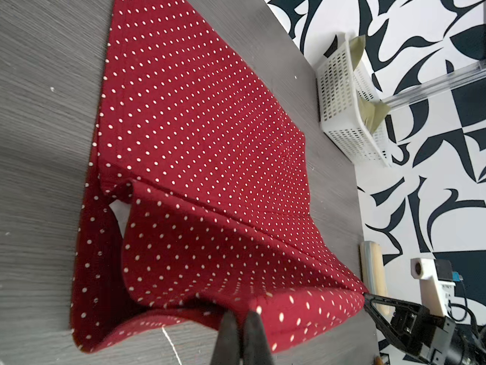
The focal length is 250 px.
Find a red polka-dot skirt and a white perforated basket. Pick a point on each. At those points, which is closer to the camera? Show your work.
Red polka-dot skirt: at (198, 149), depth ≈ 29.8 cm
White perforated basket: at (339, 81), depth ≈ 62.6 cm
Comparison: 29.8 < 62.6
Answer: red polka-dot skirt
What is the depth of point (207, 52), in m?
0.349
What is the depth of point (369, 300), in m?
0.387
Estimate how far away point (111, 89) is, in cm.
23.3
